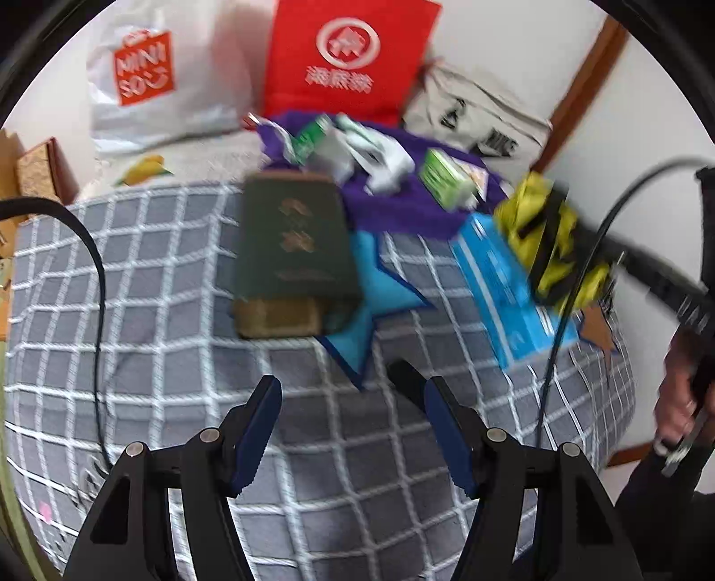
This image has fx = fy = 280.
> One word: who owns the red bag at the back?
Unknown
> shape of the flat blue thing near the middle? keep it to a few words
pointed, like a star
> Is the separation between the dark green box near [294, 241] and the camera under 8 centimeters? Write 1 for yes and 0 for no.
0
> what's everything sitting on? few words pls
grey cloth with white grid lines
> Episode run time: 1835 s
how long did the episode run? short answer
1835 s
